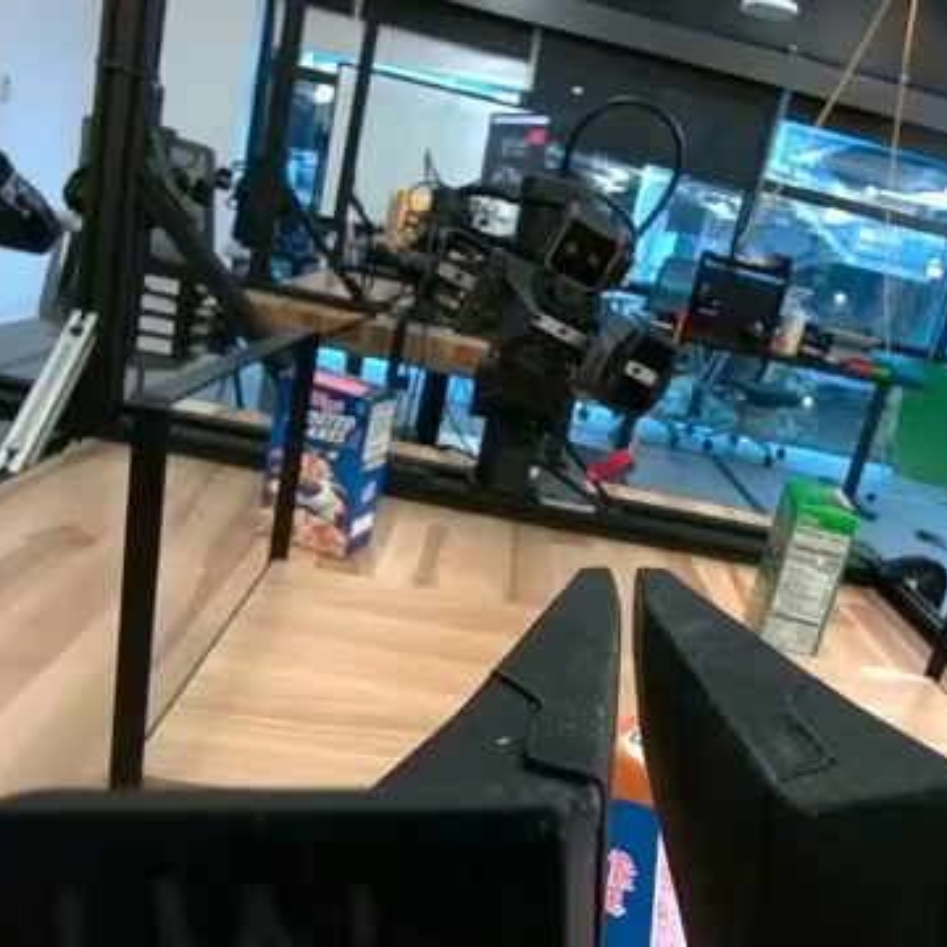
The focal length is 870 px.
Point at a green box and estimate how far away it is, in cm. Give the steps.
Location: (814, 527)
Edge pixels: (767, 555), (840, 578)
Span in pixels = √((840 − 767)² + (578 − 555)²) = 77 px
True span ≈ 5.0 cm
Depth = focal length × true span ÷ span in pixels = 870 × 5.0 ÷ 77 = 56.5 cm
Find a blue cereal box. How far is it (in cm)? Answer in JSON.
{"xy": [351, 409], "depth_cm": 56.7}
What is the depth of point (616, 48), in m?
4.36
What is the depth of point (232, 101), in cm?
348.5
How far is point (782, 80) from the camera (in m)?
4.40
